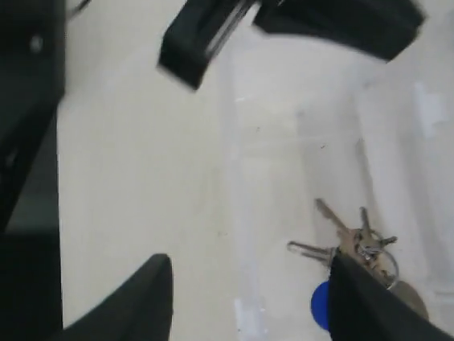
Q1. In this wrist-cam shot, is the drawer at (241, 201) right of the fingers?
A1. No

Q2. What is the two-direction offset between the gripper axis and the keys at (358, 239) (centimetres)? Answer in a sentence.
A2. Move the gripper 9.6 cm to the right and 10.8 cm down.

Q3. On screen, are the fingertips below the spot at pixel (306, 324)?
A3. No.

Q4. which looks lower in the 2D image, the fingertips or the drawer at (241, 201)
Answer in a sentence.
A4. The fingertips are lower in the 2D image.

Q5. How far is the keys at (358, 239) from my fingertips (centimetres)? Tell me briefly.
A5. Distance from the fingertips to the keys at (358, 239): 25.8 cm.

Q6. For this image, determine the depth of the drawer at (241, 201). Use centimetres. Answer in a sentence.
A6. Seen from the camera, the drawer at (241, 201) lies at a depth of 35.5 cm.

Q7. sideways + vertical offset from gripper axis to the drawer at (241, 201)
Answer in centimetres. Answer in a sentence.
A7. The gripper should go 1.0 cm to the left and 7.4 cm down.

